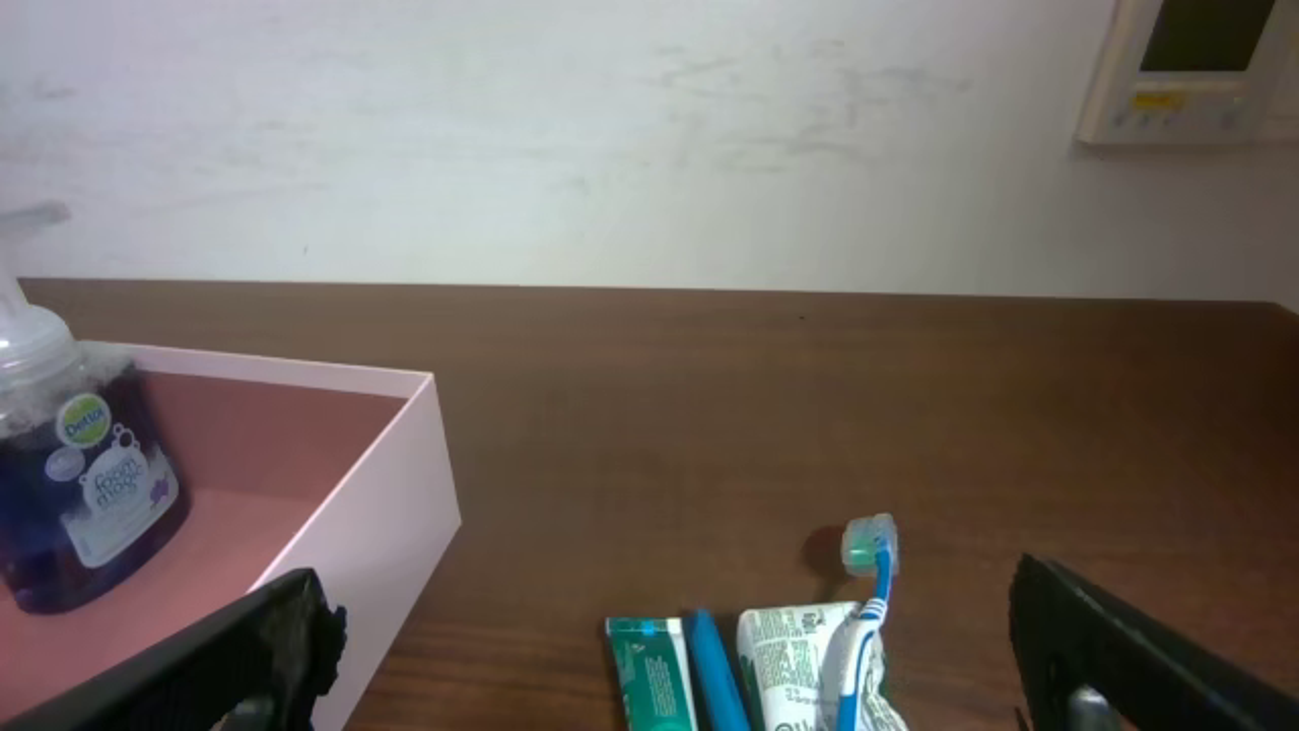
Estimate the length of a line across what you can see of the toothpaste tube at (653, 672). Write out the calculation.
Physical size ~ 2.7 cm
Endpoints: (619, 678), (687, 668)
Size in pixels = sqrt((687 - 619)**2 + (678 - 668)**2) = 69 px
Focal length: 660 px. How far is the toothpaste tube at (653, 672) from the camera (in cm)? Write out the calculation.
Distance = focal length * physical size / size in pixels = 660 * 2.7 / 69 = 25.8 cm
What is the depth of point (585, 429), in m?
0.43
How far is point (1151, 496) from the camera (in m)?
0.37
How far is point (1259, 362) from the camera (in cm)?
50.8
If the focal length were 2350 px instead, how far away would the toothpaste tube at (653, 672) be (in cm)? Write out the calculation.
Distance = focal length * physical size / size in pixels = 2350 * 2.7 / 69 = 92.0 cm
